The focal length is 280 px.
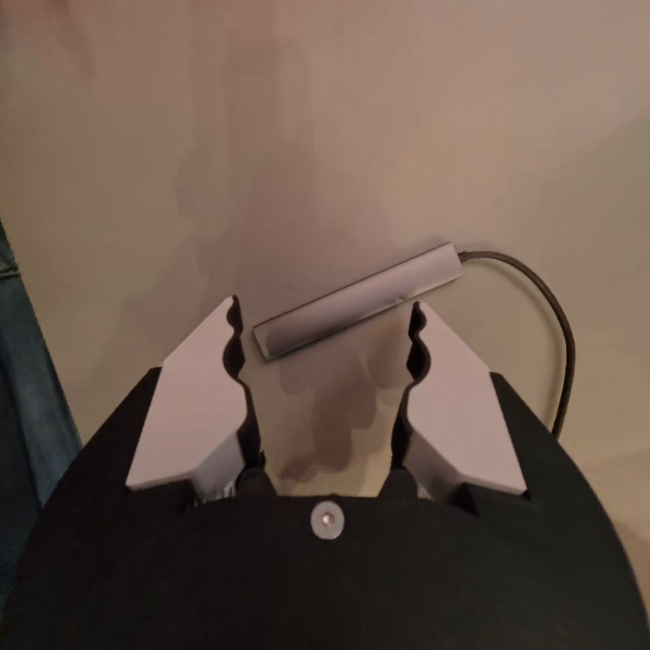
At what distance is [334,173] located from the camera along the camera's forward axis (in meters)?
0.167

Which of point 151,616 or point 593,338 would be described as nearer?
point 151,616

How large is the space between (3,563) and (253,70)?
36.9 centimetres

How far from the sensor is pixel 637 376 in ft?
0.526

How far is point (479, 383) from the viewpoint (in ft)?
0.273

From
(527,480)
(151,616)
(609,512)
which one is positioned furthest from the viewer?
(609,512)

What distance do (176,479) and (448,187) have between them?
18.6 centimetres

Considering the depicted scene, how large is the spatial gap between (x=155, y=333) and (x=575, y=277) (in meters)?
0.248

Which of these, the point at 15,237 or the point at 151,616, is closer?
the point at 151,616

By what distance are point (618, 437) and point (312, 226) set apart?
8.43 inches

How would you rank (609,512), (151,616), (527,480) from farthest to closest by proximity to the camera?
(609,512), (527,480), (151,616)

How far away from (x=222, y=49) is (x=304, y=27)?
0.050 metres

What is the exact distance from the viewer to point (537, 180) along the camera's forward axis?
6.45 inches

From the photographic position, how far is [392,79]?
16.7 cm

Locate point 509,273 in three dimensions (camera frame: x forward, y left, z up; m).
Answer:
(0.164, -0.107, 0.030)

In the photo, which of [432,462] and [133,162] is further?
[133,162]

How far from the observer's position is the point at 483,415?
7.4 centimetres

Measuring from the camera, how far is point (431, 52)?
0.167 m

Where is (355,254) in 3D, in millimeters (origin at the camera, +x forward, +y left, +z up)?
(166, -18, 42)

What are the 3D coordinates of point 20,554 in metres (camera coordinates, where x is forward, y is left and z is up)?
(0.202, 0.219, -0.165)

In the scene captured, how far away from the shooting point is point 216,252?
0.168 metres

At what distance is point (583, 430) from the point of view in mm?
161

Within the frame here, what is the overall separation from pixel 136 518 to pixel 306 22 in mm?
246
